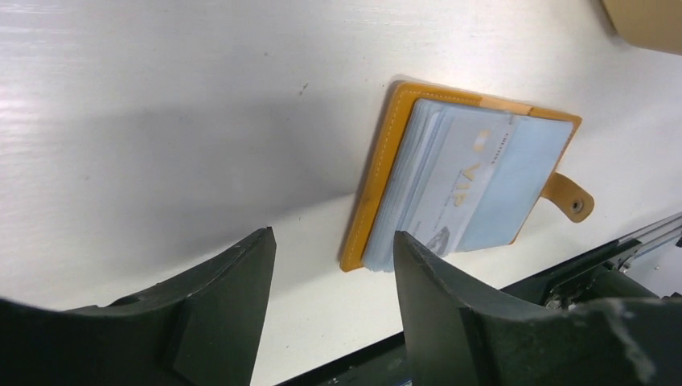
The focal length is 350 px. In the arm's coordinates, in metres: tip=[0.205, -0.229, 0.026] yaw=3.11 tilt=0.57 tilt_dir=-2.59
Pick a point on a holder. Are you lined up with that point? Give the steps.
Holder: at (378, 184)
Going straight down, the gripper lands at: (314, 209)
Gap right in the image ≈ 0.033 m
Gap up in the image ≈ 0.007 m
Image right, in the arm's axes = (cos(yaw), sin(yaw)) = (cos(3.11), sin(3.11)) = (-1.000, 0.032)
Image up, in the arm's axes = (-sin(yaw), cos(yaw)) = (-0.032, -1.000)
Move = gap right · image right + gap up · image up = 0.033 · (-1.000, 0.032) + 0.007 · (-0.032, -1.000) = (-0.033, -0.006) m
Goal = tip + move = (0.205, -0.229) + (-0.033, -0.006) = (0.172, -0.235) m
Length of the move = √((-0.033)² + (-0.006)²) = 0.034 m
Lined up (within 0.02 m)? 0.034 ≥ 0.02, so no
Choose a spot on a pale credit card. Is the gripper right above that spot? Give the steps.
Pale credit card: at (466, 174)
Going straight down, the gripper lands at: (314, 209)
Gap right in the image ≈ 0.084 m
Gap up in the image ≈ 0.003 m
Image right, in the arm's axes = (cos(yaw), sin(yaw)) = (cos(3.11), sin(3.11)) = (-1.000, 0.032)
Image up, in the arm's axes = (-sin(yaw), cos(yaw)) = (-0.032, -1.000)
Move = gap right · image right + gap up · image up = 0.084 · (-1.000, 0.032) + 0.003 · (-0.032, -1.000) = (-0.084, 0.000) m
Goal = tip + move = (0.205, -0.229) + (-0.084, 0.000) = (0.121, -0.229) m
Length of the move = √((-0.084)² + 0.000²) = 0.084 m
Lined up (within 0.02 m)? 0.084 ≥ 0.02, so no
